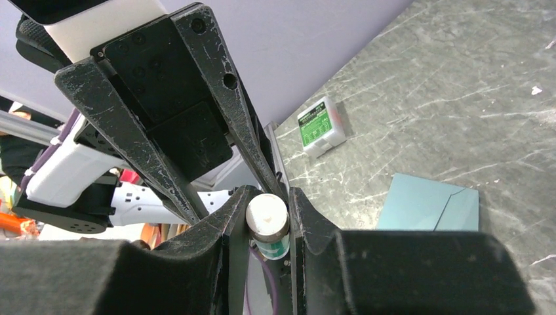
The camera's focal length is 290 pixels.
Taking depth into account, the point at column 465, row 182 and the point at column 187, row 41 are 16.3in apart.
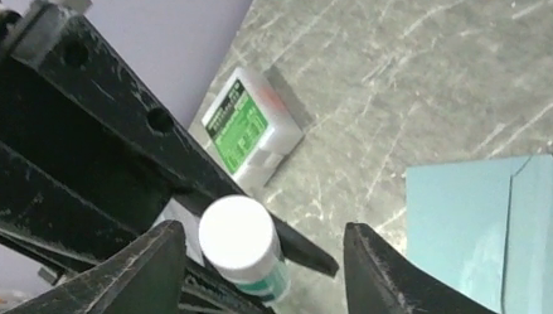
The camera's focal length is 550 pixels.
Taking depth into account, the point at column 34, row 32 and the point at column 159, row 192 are 3.2in apart.
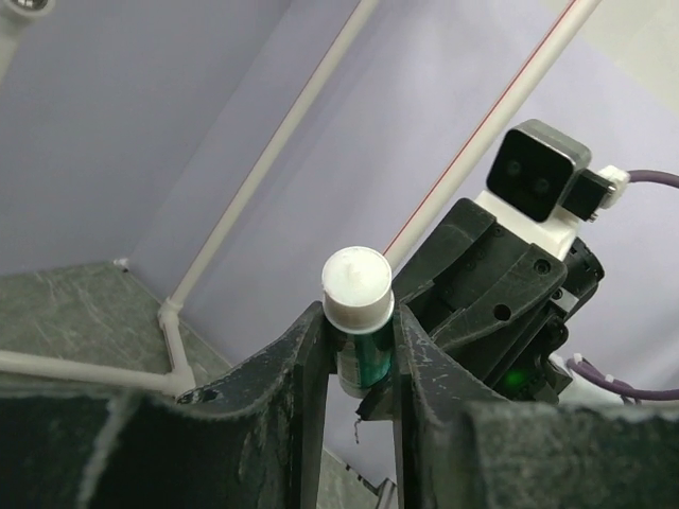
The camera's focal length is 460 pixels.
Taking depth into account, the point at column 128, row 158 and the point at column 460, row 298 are 29.6in apart.
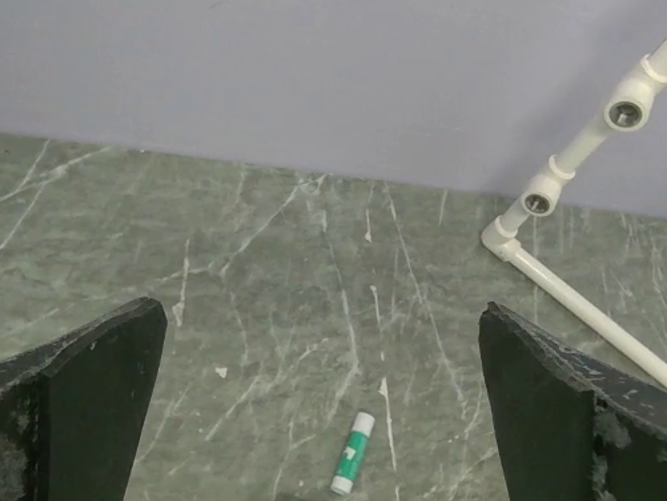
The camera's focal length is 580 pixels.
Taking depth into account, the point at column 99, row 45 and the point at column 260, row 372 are 14.6in apart.
